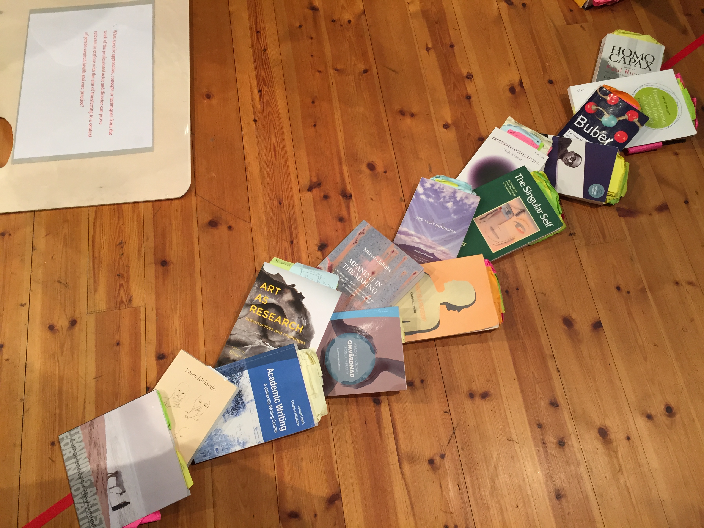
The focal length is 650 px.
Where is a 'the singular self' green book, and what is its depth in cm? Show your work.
Position in the image: (509, 216)
Endpoints: (458, 256), (541, 190)
Size in the image = sqrt((541 - 458)**2 + (256 - 190)**2) = 106 px
Actual size ~ 19.3 cm
Distance from the camera = focal length * actual size / size in the image = 650 * 19.3 / 106 = 118.3 cm
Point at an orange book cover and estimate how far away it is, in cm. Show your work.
Position in the image: (449, 300)
Endpoints: (403, 323), (488, 280)
Size in the image = sqrt((488 - 403)**2 + (323 - 280)**2) = 95 px
Actual size ~ 16.7 cm
Distance from the camera = focal length * actual size / size in the image = 650 * 16.7 / 95 = 114.3 cm
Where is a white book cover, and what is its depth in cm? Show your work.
Position in the image: (650, 102)
Endpoints: (570, 87), (691, 120)
Size in the image = sqrt((691 - 570)**2 + (120 - 87)**2) = 125 px
Actual size ~ 24.7 cm
Distance from the camera = focal length * actual size / size in the image = 650 * 24.7 / 125 = 128.4 cm
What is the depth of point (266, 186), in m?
1.208
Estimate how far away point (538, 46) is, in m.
1.344
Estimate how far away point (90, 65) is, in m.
1.265
